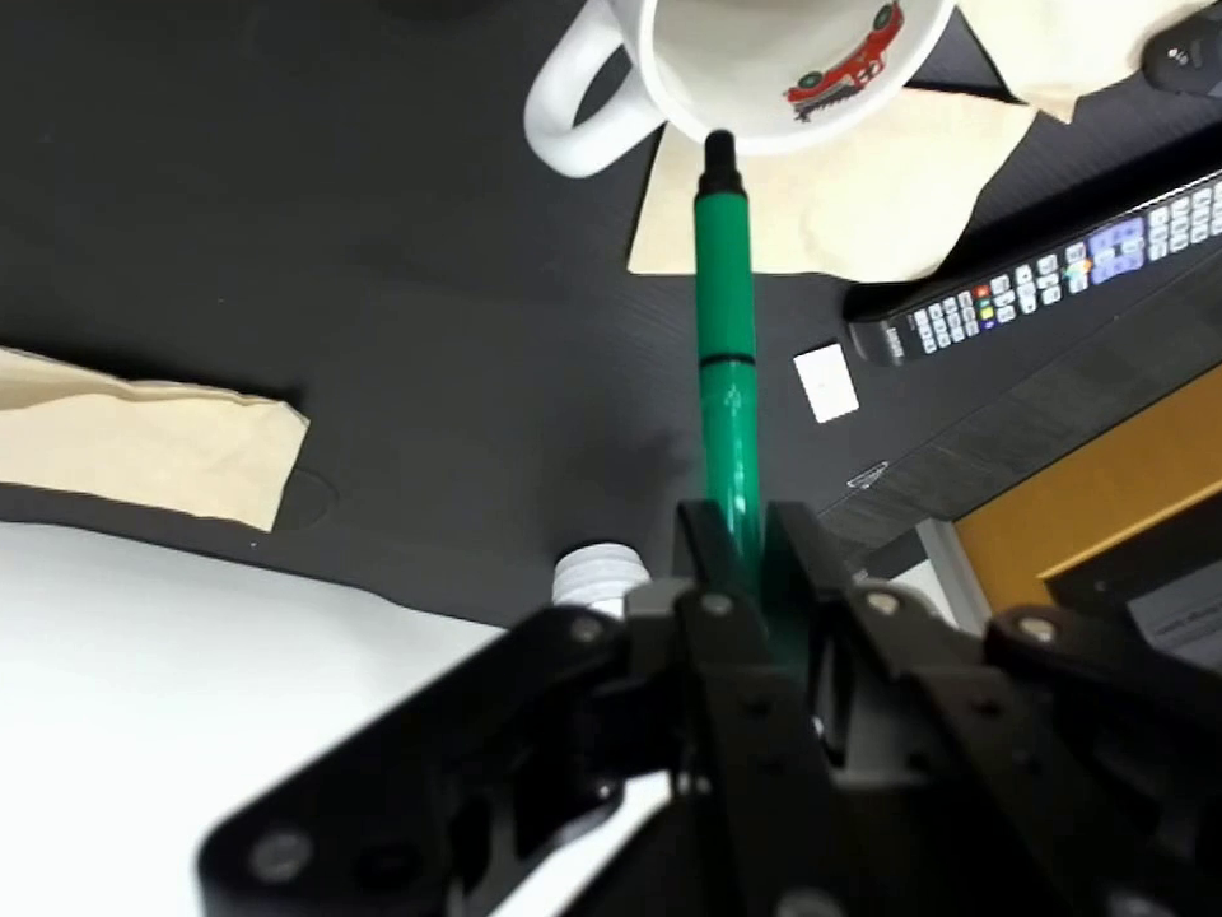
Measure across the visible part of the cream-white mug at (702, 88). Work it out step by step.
Physical span: about 12.2 cm
Edges: (531, 88), (900, 88)
Span in pixels = 900 - 531 = 369 px
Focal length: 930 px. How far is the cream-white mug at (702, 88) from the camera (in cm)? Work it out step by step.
Distance from the camera = focal length * physical span / span in pixels = 930 * 12.2 / 369 = 30.7 cm
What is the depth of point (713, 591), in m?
0.131
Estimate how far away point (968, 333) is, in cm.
50.9
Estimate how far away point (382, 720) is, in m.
0.102
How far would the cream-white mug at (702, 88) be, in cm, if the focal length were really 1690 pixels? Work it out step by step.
Distance from the camera = focal length * physical span / span in pixels = 1690 * 12.2 / 369 = 55.9 cm
